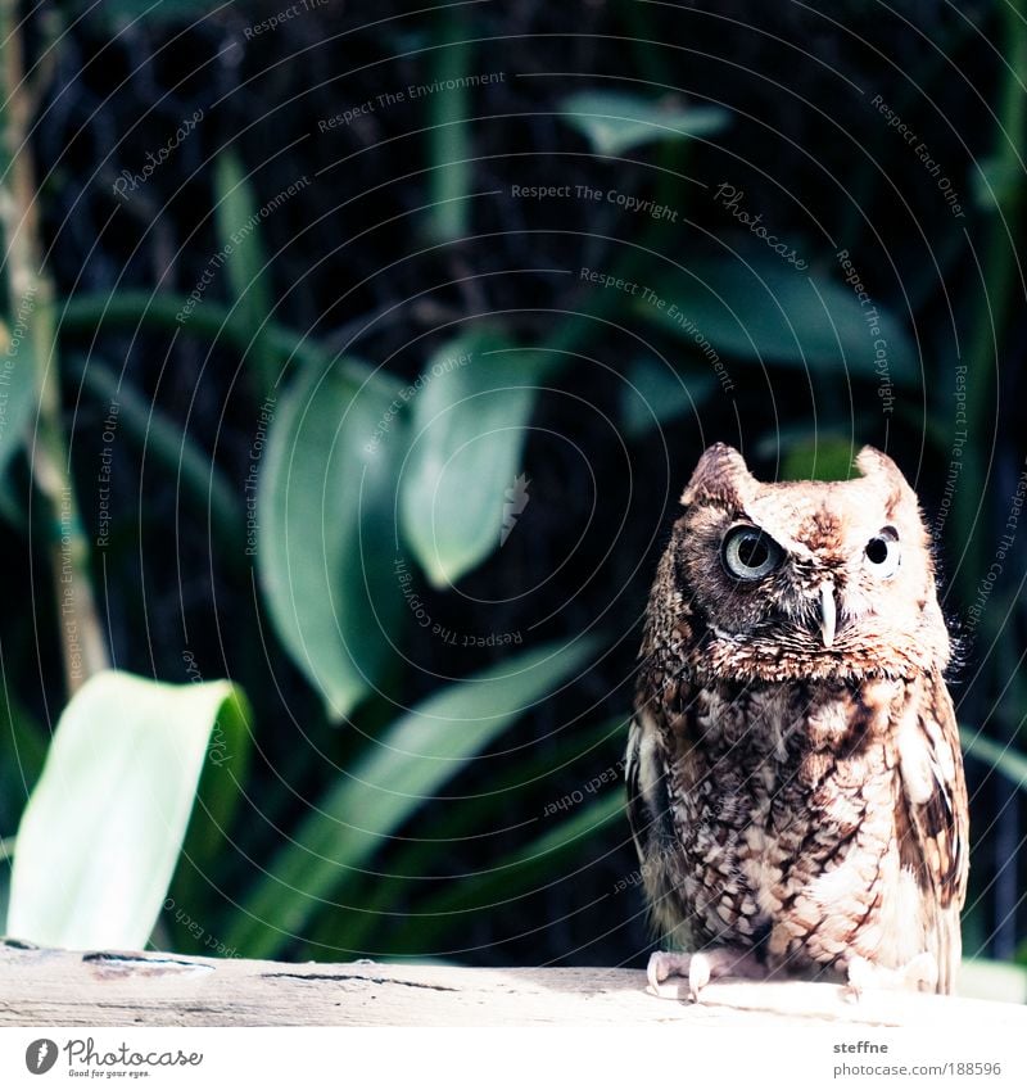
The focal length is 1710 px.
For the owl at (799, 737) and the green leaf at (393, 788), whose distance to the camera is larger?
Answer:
green leaf
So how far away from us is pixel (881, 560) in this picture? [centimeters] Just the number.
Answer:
56.1
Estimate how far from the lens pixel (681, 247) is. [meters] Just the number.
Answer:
0.744
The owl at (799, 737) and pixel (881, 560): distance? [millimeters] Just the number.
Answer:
71
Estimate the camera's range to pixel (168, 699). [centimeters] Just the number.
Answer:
61.6
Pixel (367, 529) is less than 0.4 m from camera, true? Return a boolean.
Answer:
false
